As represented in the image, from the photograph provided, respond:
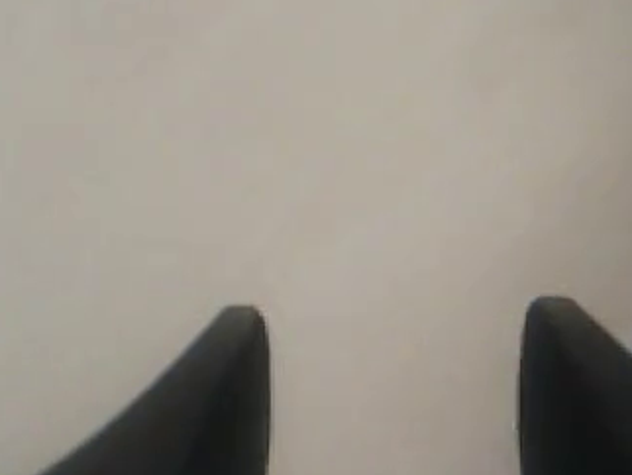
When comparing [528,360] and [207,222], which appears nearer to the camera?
[528,360]

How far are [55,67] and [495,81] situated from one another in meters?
0.20

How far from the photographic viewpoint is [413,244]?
0.27 metres

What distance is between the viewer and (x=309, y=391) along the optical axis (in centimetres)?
29.5

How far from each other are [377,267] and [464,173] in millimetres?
40

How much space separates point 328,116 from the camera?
283 millimetres

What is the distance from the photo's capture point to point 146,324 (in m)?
0.34

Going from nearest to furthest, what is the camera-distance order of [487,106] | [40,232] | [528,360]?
[528,360] < [487,106] < [40,232]

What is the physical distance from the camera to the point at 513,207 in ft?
0.80

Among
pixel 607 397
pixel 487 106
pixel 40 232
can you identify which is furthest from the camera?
pixel 40 232

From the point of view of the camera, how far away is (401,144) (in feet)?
0.87

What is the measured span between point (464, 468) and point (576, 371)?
171 millimetres

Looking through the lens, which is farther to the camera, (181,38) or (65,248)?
(65,248)

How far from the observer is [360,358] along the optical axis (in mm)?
281

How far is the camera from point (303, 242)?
0.962 ft

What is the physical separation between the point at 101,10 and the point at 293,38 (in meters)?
0.10

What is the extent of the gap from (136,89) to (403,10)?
0.12m

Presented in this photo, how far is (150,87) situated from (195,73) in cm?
2.4

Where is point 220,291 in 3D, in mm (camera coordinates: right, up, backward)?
(-31, -17, -319)

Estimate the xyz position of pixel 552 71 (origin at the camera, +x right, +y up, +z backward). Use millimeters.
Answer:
(58, 41, -233)

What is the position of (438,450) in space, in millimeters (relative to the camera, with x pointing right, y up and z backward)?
(33, -57, -264)

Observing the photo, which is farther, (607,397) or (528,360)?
(528,360)

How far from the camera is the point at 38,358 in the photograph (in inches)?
15.34
